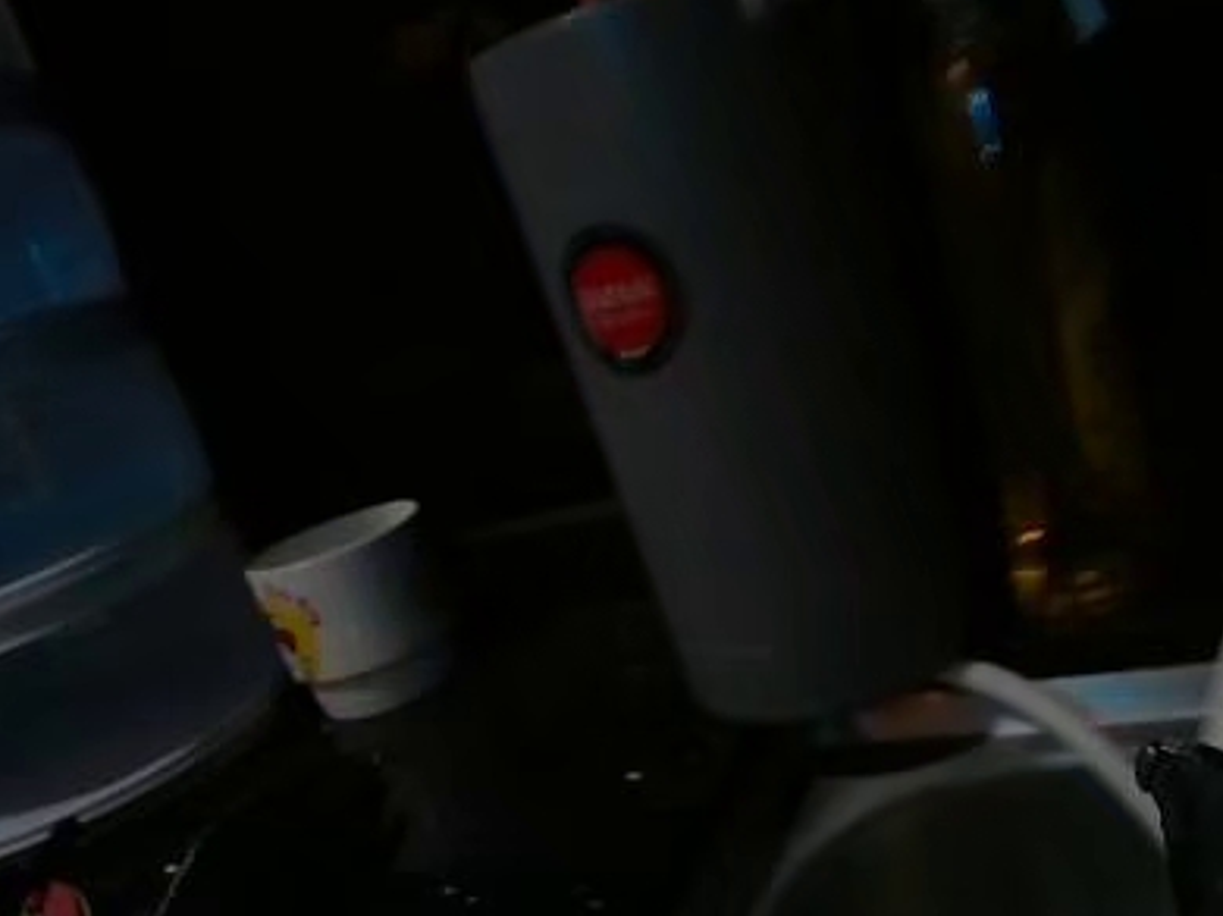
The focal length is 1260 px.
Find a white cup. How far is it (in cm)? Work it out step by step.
Position in the image: (346, 591)
Edge pixels: (280, 647), (431, 586)
Apparent span = √((431 − 280)² + (647 − 586)²) = 163 px
Physical span ≈ 7.6 cm
Depth = focal length × physical span ÷ apparent span = 1260 × 7.6 ÷ 163 = 58.7 cm
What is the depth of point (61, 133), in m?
0.585
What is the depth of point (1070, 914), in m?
0.441
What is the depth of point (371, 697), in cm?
59.4
